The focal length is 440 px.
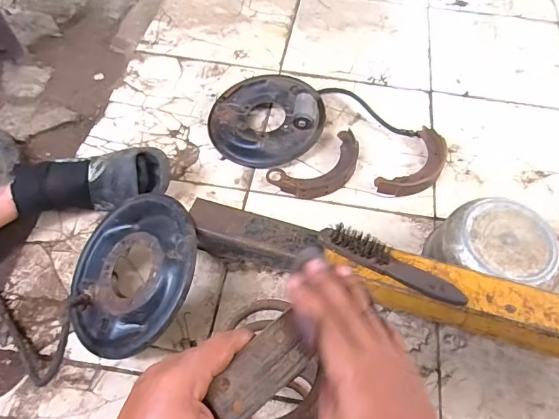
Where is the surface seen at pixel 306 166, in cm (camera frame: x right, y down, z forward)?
(6.3, -9.9, 99.8)

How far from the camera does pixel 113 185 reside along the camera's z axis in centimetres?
85.6

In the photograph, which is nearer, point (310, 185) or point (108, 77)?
point (310, 185)

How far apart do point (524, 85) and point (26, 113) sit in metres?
1.250

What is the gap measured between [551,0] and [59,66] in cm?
147.6

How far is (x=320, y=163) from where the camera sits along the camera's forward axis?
3.294 feet

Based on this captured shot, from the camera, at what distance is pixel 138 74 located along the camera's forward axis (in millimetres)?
1149

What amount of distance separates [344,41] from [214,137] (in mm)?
505

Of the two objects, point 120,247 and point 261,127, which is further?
point 261,127

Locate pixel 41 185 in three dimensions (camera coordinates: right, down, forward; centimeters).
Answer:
(-43.7, -4.3, 82.0)

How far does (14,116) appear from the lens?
102.1 cm

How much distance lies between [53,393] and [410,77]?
1067 millimetres

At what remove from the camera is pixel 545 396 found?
2.384 ft

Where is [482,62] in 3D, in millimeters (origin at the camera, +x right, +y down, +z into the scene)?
(572, -415, 1211)

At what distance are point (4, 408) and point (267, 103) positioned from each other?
0.799m

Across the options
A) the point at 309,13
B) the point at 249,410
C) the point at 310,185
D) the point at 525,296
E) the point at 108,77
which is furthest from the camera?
the point at 309,13

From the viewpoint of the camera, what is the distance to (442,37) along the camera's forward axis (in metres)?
1.272

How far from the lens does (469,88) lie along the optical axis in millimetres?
1146

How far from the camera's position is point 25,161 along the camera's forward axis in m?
0.986

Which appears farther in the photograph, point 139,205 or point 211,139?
point 211,139

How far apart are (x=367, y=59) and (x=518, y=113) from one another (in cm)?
41.8

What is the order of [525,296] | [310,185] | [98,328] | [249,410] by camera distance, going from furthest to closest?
[310,185] > [98,328] > [525,296] > [249,410]

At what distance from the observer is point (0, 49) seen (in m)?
1.150
